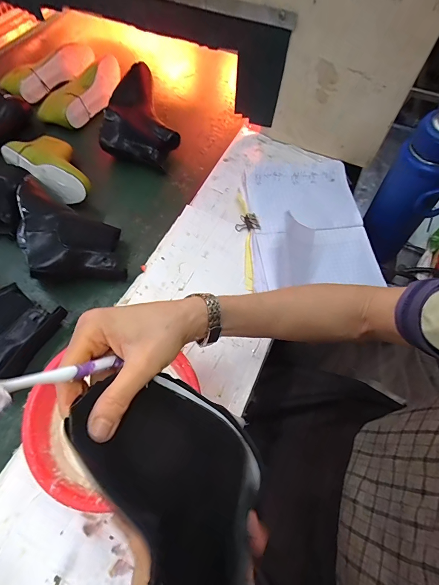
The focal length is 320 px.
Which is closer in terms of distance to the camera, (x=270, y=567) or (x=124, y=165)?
(x=270, y=567)

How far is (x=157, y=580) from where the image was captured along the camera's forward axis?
0.158 meters

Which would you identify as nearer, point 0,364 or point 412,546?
point 412,546

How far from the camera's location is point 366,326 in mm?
361

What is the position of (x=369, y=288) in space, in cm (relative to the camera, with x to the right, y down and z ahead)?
(17.5, -0.4, 37.6)

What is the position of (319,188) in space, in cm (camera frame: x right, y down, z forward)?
(19.5, -20.3, 63.4)

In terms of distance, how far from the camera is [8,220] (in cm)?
57.9

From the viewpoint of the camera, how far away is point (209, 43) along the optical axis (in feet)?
2.023

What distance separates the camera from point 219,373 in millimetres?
472

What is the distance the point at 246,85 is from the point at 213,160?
15.6 cm

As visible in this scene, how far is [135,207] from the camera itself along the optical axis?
2.114ft

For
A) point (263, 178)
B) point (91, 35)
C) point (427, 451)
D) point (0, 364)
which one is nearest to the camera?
point (427, 451)

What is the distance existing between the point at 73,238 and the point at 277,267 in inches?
13.47

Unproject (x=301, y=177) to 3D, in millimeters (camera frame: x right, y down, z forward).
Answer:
(163, -229, 644)

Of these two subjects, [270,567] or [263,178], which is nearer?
[270,567]

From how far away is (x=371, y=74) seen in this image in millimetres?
554

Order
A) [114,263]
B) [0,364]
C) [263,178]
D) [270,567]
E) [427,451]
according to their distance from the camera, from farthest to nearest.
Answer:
[263,178], [114,263], [0,364], [270,567], [427,451]

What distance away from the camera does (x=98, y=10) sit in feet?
2.194

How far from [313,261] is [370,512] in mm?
388

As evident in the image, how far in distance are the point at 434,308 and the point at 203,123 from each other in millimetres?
724

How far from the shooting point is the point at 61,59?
2.663 ft

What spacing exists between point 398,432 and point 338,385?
0.755ft

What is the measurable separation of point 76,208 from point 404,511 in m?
0.681
